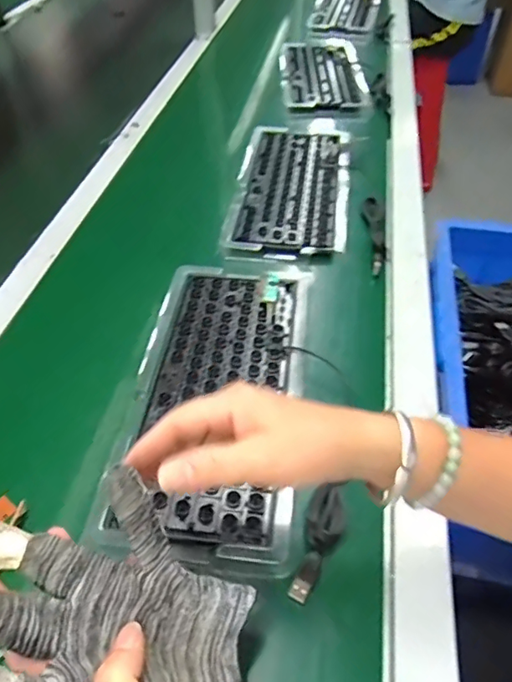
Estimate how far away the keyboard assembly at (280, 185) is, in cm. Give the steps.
Endpoints: (286, 128), (286, 258)
Actual size ~ 18.5 cm
Size in the image = 258 - 128 = 130 px
Focal length ~ 520 px
Depth = focal length * actual size / size in the image = 520 * 18.5 / 130 = 74.0 cm
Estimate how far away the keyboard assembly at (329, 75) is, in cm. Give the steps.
Endpoints: (280, 77), (365, 77)
Actual size ~ 16.8 cm
Size in the image = 365 - 280 = 85 px
Depth = focal length * actual size / size in the image = 520 * 16.8 / 85 = 102.8 cm
